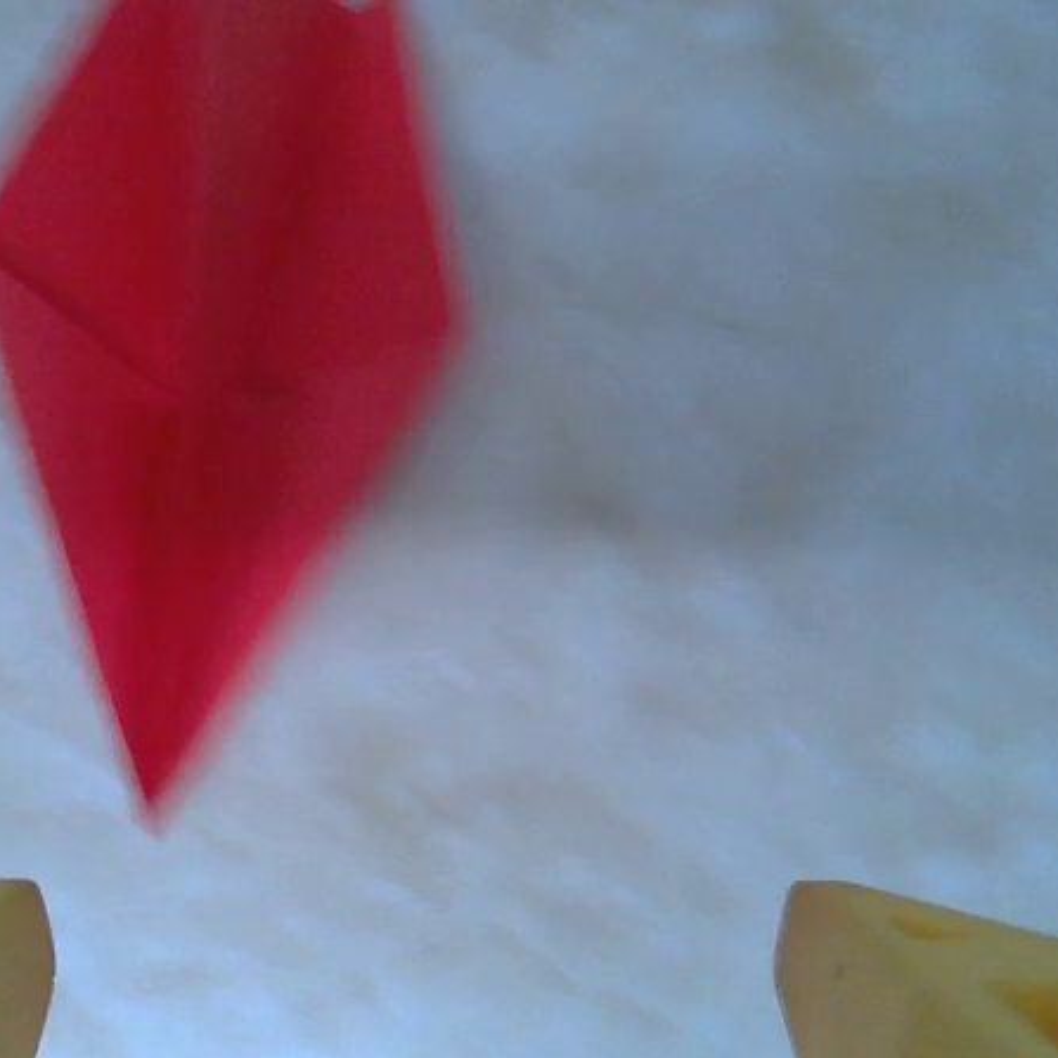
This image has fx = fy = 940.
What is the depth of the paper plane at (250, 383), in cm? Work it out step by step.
Real span ≈ 10.3 cm
Edges: (22, 426), (448, 346)
Span in the image = √((448 − 22)² + (426 − 346)²) = 433 px
Distance = focal length × real span / span in the image = 940 × 10.3 / 433 = 22.4 cm
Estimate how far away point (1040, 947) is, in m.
0.075
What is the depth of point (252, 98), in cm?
23.2
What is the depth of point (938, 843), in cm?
22.0
